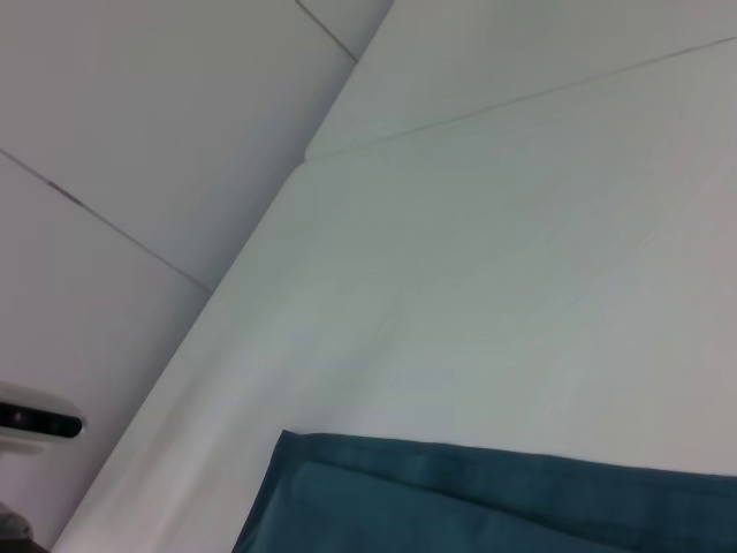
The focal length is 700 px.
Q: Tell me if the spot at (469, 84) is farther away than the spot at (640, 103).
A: Yes.
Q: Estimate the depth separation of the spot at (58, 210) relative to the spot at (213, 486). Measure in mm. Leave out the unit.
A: 237
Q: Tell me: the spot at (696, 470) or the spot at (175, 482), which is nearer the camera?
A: spot at (696, 470)
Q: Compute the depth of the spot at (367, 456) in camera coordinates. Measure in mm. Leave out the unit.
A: 442
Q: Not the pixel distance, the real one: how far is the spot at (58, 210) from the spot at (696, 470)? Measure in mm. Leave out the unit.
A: 767
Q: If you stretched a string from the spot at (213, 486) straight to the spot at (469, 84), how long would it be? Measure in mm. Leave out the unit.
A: 443
